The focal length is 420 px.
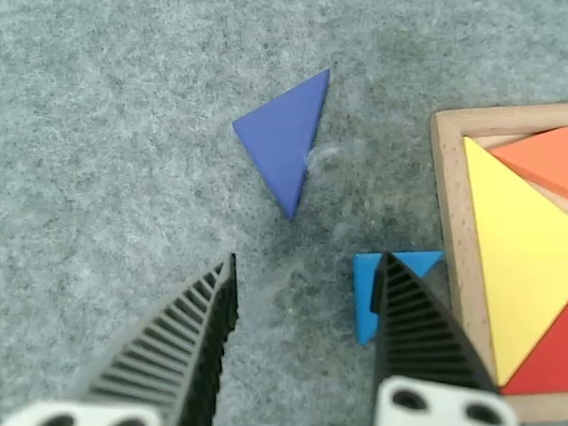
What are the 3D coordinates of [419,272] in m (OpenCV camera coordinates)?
(0.052, 0.023, 0.161)

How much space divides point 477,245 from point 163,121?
0.458 feet

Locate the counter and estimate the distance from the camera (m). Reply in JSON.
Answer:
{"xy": [94, 131], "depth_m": 0.185}

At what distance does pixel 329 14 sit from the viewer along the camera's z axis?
19.4 centimetres

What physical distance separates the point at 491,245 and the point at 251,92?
0.385 feet

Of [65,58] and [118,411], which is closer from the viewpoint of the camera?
[118,411]

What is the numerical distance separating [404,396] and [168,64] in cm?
17.0

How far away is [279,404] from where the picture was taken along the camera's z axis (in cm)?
16.2

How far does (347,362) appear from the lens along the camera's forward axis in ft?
0.540

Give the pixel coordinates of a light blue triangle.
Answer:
(367,290)

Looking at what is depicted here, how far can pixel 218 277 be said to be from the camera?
11.4cm

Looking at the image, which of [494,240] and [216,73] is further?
[216,73]

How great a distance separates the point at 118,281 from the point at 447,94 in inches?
6.33

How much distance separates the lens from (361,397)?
0.533ft

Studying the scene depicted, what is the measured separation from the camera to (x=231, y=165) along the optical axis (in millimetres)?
181

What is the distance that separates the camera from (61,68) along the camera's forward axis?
0.191 m

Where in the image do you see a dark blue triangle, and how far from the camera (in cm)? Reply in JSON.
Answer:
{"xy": [286, 145], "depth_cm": 17.3}

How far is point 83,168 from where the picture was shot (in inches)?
7.16

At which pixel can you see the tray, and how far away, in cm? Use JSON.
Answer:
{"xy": [449, 224], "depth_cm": 16.7}

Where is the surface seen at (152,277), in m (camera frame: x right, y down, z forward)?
(-0.054, 0.027, 0.173)

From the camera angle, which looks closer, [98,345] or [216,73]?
[98,345]
